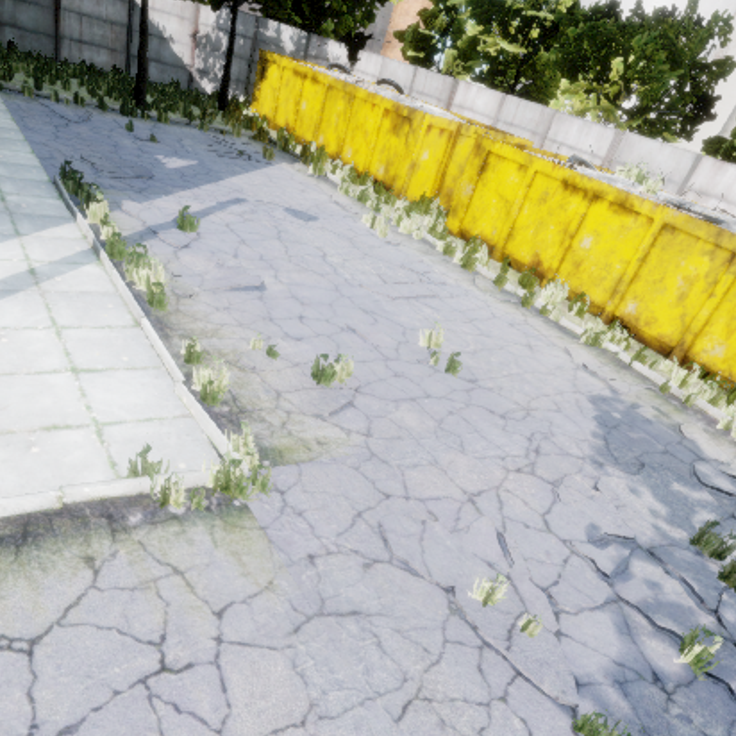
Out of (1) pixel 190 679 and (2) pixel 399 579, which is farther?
(2) pixel 399 579

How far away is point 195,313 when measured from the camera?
8147 millimetres

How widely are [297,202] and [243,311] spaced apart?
25.2ft

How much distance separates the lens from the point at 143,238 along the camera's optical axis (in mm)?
10111

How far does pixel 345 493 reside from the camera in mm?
5612

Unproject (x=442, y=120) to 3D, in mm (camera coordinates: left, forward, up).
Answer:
(-2145, 18506, 7343)

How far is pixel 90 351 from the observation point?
6.50 meters

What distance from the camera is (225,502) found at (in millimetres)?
4992

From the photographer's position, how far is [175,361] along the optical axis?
6.85m

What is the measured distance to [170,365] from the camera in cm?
648

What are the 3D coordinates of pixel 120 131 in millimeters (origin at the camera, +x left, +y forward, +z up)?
(7222, 16963, 6729)

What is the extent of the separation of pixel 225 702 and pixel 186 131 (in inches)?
766

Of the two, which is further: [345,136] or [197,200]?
[345,136]

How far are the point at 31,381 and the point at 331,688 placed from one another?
14.1 feet

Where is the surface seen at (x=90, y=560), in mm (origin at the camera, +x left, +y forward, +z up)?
(2096, 4024, -1450)

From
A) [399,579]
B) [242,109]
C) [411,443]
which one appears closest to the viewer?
[399,579]

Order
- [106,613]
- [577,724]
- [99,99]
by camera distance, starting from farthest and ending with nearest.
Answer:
[99,99], [577,724], [106,613]

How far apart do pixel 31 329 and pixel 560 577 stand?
6.38 m

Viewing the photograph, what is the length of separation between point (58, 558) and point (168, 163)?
1347cm

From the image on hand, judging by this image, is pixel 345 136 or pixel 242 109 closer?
pixel 345 136

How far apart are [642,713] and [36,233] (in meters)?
9.96

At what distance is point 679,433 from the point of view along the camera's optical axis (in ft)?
31.0

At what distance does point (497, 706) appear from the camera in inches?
157
